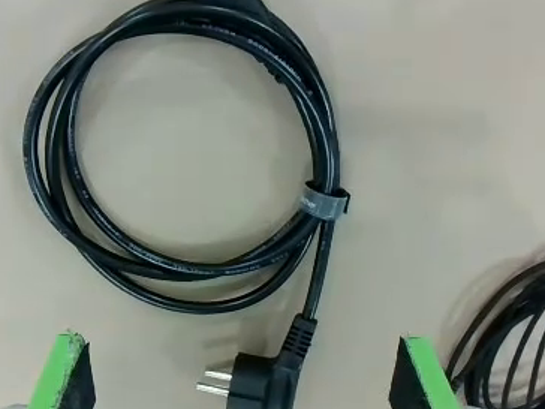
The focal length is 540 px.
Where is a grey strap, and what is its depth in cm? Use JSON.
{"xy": [328, 207], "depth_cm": 24.8}
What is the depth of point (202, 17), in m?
0.21
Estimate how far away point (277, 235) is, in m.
0.27
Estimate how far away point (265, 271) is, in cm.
27.8
